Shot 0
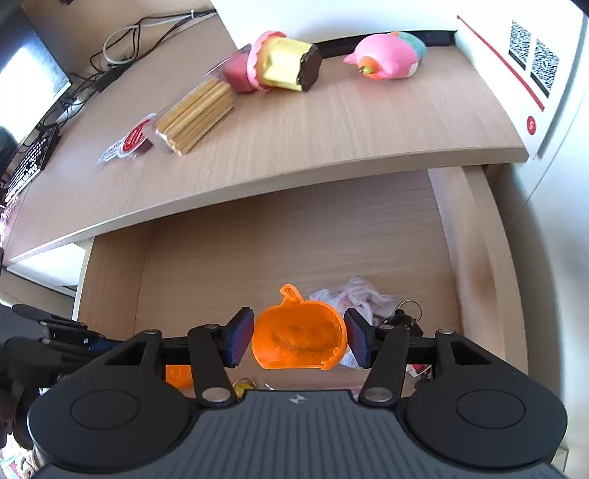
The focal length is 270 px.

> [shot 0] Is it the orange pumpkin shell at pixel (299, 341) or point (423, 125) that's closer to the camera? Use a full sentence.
Weighing the orange pumpkin shell at pixel (299, 341) against point (423, 125) for camera distance, the nearer is the orange pumpkin shell at pixel (299, 341).
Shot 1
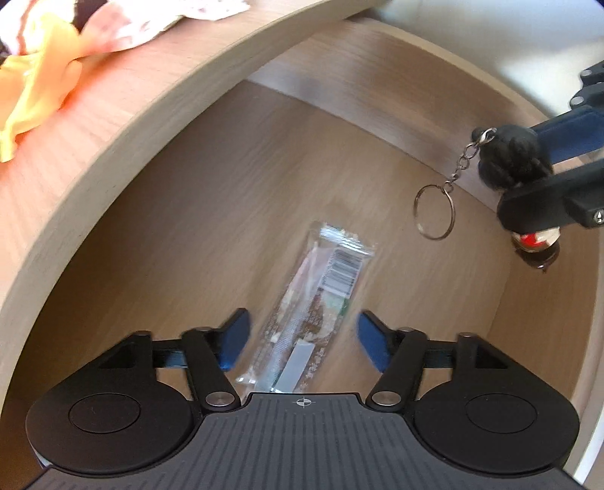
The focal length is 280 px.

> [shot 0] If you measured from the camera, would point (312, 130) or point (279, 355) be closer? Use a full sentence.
Comparing point (312, 130) and point (279, 355), the smaller distance from the camera belongs to point (279, 355).
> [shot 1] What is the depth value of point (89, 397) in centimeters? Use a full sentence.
The photo places point (89, 397) at a depth of 4.7 cm.
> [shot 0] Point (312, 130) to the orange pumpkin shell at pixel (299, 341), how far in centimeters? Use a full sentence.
Measured point to point, point (312, 130) and the orange pumpkin shell at pixel (299, 341) are 13.9 cm apart.
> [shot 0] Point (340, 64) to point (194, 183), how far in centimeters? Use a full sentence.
Measured point to point, point (340, 64) and point (194, 183) are 16.6 cm apart.
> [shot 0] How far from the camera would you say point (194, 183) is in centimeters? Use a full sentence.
The distance between the lens and point (194, 183) is 19.5 cm.
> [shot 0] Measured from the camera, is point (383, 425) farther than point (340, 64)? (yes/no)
No.
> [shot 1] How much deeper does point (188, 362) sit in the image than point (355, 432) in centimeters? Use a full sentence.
The depth of point (188, 362) exceeds that of point (355, 432) by 2.5 cm.
